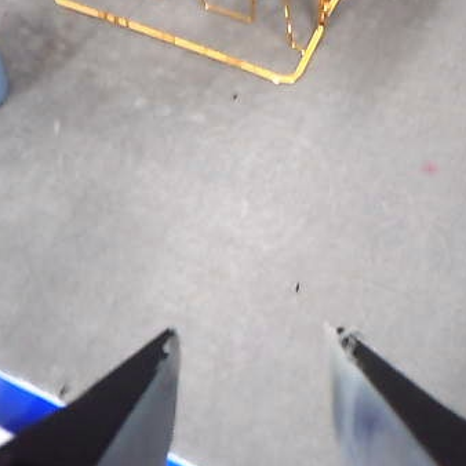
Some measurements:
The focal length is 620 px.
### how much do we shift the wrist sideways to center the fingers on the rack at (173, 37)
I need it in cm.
left: 7.2 cm

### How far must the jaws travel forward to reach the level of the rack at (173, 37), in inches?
about 16.2 in

